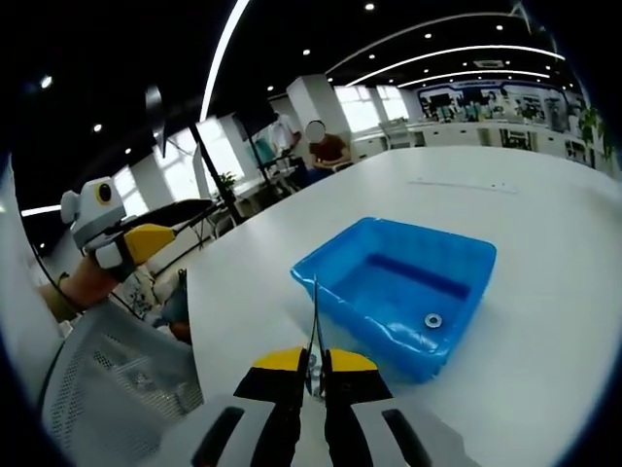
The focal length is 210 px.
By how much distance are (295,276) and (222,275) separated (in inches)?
10.11

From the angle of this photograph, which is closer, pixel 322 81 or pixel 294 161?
pixel 294 161

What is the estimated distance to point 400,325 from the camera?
0.526ft

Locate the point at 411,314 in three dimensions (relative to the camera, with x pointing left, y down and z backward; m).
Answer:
(-0.089, 0.060, -0.165)

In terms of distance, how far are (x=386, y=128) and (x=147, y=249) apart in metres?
3.11

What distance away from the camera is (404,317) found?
0.17 m

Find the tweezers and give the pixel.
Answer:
(314, 321)

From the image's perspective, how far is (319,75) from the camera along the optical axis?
2.97 metres

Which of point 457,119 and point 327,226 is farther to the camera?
point 457,119

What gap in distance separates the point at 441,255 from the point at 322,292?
12.1 cm

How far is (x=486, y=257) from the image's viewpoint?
0.13 meters

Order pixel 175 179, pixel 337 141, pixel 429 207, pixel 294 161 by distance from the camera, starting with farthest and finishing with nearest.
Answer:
pixel 175 179 > pixel 294 161 > pixel 337 141 > pixel 429 207

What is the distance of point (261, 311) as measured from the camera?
9.87 inches

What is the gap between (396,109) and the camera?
189.05 inches

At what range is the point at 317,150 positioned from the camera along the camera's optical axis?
79.68 inches

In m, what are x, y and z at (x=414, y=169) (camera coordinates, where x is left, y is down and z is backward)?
(-0.312, -0.246, -0.549)

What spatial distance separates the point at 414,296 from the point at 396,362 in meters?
0.07

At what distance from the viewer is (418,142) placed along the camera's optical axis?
2347mm
